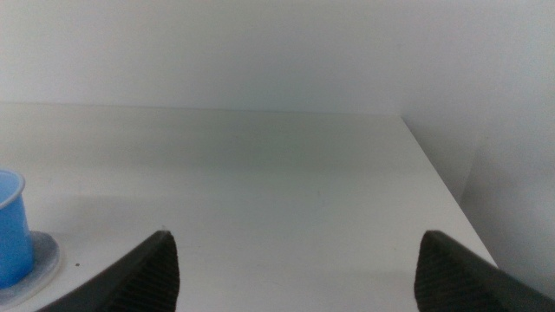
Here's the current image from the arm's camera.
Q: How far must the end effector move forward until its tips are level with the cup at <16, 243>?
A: The gripper's remaining advance to be level with the cup at <16, 243> is 6.3 inches.
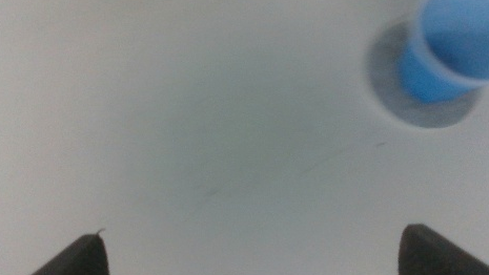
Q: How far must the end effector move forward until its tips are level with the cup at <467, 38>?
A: The gripper's remaining advance to be level with the cup at <467, 38> is 9.3 inches.
